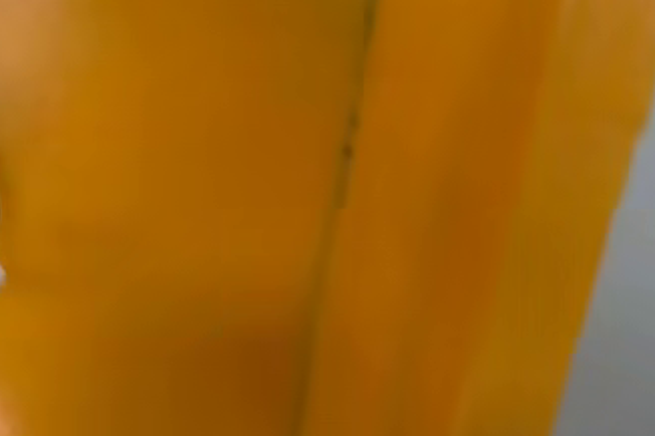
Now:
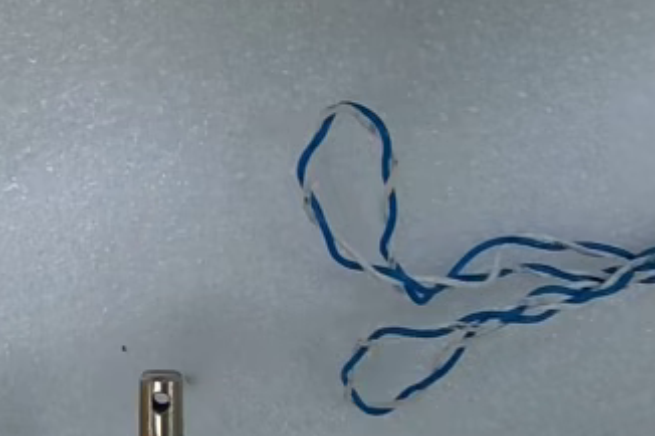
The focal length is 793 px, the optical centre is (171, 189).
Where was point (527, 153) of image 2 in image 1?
out of view
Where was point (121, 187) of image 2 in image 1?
out of view
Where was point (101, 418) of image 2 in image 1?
out of view
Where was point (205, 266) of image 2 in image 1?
out of view
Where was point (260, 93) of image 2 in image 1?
out of view
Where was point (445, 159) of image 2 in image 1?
out of view
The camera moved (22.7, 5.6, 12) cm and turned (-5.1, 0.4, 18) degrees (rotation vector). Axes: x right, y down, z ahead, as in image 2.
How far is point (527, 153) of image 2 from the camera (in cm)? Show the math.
In image 1: out of view, so can't triangulate
Estimated depth: about 12.3 cm
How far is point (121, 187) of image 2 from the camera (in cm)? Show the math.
In image 1: out of view, so can't triangulate
Estimated depth: about 11.6 cm
